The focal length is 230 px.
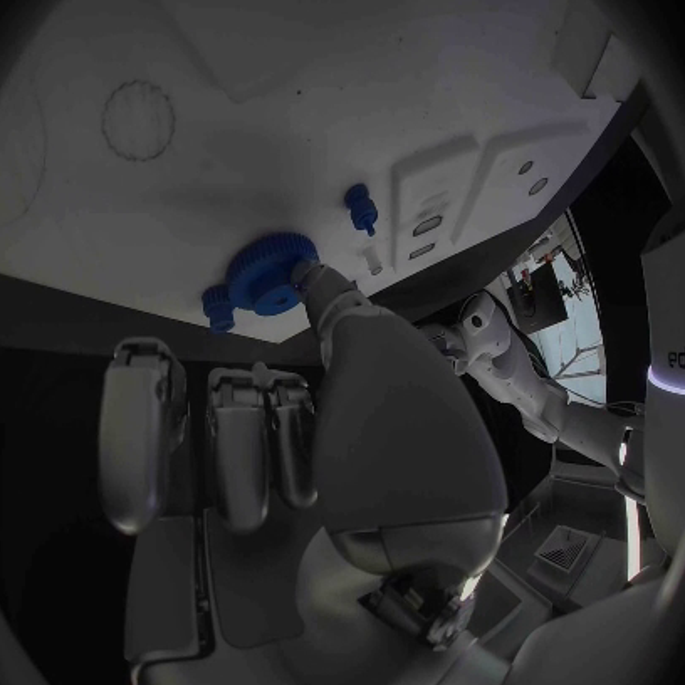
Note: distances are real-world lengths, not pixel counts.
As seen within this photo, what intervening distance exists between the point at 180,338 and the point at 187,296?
7.3 centimetres

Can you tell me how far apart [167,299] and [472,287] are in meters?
0.62

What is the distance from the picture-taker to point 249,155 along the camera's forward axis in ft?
0.22

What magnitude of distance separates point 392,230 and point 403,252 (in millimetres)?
30

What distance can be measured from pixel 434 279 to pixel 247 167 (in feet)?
1.04

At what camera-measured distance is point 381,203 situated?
127mm

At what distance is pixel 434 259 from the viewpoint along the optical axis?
0.24 meters

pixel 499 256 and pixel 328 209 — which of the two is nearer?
pixel 328 209

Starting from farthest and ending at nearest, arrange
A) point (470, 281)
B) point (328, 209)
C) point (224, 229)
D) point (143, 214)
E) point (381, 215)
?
point (470, 281) → point (381, 215) → point (328, 209) → point (224, 229) → point (143, 214)

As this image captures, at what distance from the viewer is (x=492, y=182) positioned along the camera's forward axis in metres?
0.13

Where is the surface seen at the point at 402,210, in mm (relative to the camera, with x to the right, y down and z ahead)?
(37, -64, 127)

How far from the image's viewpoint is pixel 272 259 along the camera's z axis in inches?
4.50

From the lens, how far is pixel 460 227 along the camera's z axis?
176 mm

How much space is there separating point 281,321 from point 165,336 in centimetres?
11.9

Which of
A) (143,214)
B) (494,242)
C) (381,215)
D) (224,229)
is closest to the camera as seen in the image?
(143,214)

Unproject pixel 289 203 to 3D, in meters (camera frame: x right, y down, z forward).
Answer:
(-0.025, -0.054, 0.099)

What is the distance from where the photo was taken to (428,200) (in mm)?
126

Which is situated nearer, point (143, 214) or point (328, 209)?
point (143, 214)

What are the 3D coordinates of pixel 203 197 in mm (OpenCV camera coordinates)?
(-55, -48, 72)

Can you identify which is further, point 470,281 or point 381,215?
point 470,281

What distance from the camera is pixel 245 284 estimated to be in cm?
12.0

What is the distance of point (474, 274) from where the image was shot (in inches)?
15.95
